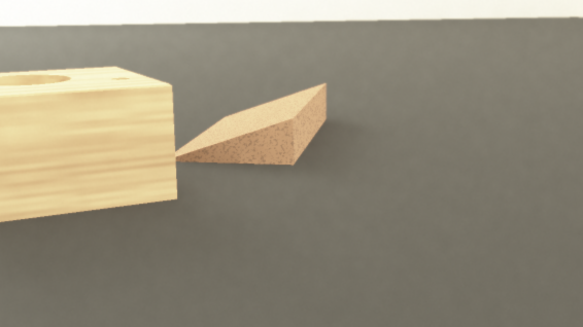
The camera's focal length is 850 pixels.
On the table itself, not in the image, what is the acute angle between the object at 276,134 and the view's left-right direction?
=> 81 deg.
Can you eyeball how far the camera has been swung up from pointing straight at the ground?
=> 78 deg.
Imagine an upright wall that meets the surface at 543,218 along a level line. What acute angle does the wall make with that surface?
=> 90 deg.
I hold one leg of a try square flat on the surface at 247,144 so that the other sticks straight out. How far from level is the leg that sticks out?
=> 0 deg.
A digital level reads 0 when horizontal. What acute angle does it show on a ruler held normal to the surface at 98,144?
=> 0 deg.
